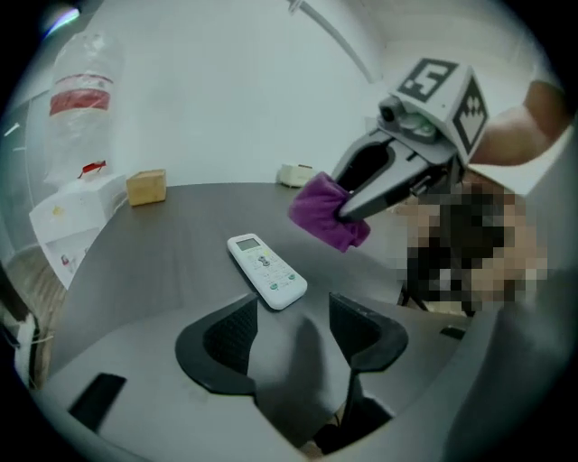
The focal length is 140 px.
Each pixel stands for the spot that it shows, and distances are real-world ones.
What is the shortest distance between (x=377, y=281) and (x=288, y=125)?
2.948 feet

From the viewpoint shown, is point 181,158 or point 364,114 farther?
point 364,114

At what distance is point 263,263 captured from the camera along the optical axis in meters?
0.17

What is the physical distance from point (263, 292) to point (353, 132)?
1507 millimetres

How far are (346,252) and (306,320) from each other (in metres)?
0.17

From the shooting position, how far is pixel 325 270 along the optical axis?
0.661ft

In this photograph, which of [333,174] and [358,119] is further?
[358,119]

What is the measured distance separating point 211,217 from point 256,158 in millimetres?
551

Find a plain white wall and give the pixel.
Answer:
(226, 91)

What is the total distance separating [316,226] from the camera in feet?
0.47

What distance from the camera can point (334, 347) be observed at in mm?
101

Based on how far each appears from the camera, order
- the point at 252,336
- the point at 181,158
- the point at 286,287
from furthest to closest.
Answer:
the point at 181,158
the point at 286,287
the point at 252,336

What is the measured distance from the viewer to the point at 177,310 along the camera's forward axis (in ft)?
0.36

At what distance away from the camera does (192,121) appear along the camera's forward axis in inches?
16.29

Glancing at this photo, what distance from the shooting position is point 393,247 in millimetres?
310

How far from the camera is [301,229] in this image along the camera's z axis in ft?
1.03

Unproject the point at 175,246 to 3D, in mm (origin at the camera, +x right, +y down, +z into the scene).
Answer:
(-187, 27, 180)

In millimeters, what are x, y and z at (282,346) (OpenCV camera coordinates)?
(-9, 103, 99)
